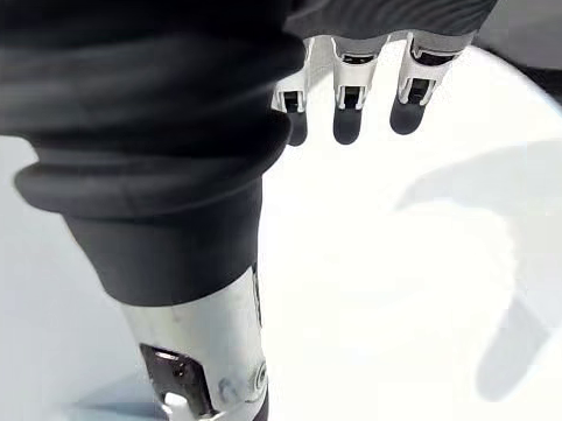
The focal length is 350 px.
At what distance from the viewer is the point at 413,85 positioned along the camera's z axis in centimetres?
15.2

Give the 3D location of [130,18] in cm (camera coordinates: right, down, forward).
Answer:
(-1.7, -2.2, 4.1)

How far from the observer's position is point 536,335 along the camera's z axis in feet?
0.59

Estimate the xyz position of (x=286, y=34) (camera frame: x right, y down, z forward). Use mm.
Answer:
(1, -29, 59)

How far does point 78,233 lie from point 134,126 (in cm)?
2.5

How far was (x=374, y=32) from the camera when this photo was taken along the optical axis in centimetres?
9.1

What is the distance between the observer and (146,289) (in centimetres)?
6.2

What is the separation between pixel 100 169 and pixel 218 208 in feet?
0.06

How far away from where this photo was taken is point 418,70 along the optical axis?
13.9 cm

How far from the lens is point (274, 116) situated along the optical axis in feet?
0.20

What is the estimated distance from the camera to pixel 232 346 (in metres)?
0.07

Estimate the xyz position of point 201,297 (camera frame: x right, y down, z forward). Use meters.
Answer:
(-0.014, 0.016, 0.065)

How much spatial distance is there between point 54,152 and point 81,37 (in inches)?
0.68

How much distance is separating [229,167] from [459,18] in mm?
75

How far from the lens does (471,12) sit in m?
0.09

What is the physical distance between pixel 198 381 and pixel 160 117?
0.06m

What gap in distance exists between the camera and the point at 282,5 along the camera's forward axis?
0.170 feet

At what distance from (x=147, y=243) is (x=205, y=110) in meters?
0.03
